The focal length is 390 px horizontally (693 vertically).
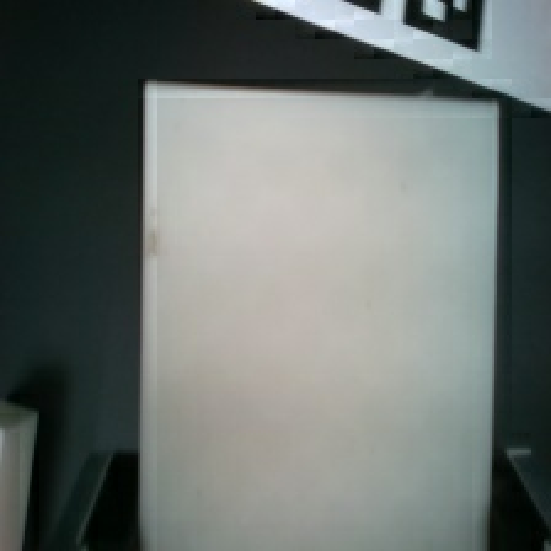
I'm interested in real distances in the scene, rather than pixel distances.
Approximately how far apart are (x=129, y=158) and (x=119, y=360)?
0.065m

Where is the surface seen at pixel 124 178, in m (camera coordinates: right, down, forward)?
(-0.088, -0.030, 0.221)

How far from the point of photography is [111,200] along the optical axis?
0.725 ft

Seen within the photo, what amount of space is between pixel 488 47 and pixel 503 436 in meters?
0.130

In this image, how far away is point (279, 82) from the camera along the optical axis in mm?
228

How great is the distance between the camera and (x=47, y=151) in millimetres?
220

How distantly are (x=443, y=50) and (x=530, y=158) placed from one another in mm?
63

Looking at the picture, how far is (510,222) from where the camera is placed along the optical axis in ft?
0.760

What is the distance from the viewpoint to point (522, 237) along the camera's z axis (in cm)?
23.2

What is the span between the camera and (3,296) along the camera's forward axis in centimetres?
21.8

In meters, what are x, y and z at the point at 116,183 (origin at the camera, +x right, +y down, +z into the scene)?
(-0.092, -0.028, 0.221)

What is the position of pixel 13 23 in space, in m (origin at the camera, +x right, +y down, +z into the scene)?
(-0.151, -0.079, 0.220)

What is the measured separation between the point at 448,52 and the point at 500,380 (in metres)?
0.113

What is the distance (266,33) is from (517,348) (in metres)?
0.181

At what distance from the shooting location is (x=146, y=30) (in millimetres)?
223

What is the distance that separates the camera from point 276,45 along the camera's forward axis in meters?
0.227

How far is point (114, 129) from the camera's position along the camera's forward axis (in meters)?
0.221

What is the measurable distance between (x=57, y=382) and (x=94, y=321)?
0.028 meters
